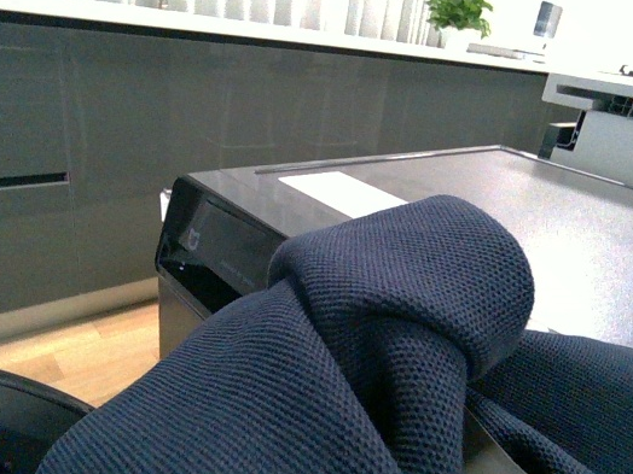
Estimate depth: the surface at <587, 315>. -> about 26.9 centimetres
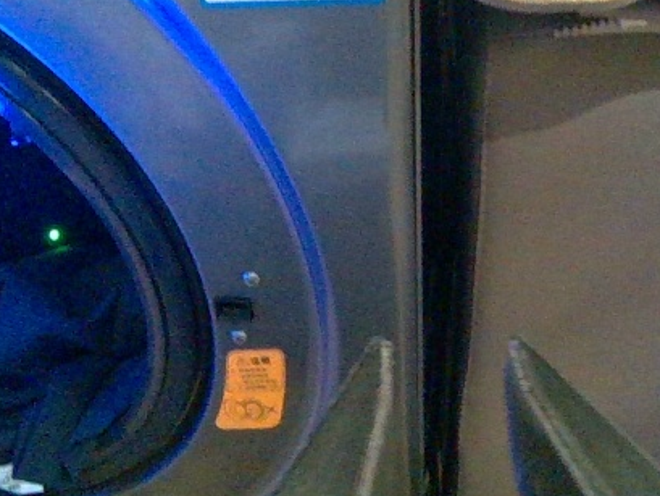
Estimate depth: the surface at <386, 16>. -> about 21.9 centimetres
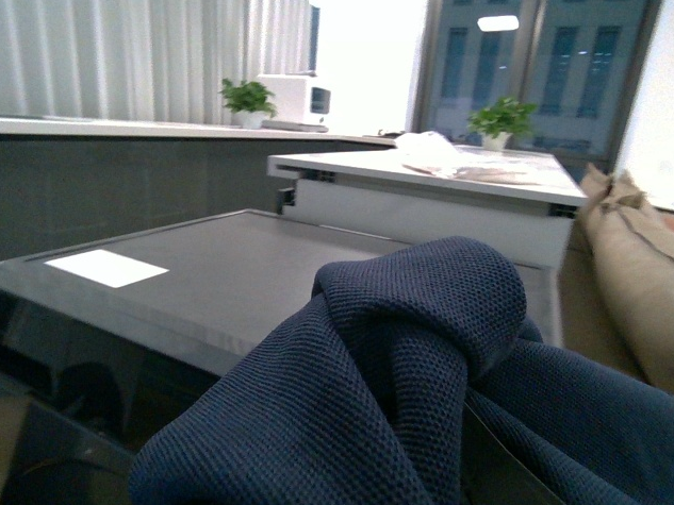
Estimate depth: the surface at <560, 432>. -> about 9.3 centimetres
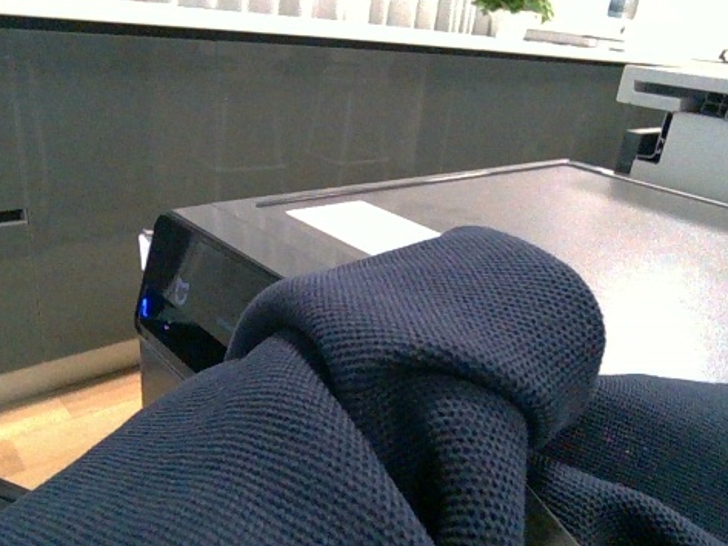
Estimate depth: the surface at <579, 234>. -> about 47.2 centimetres
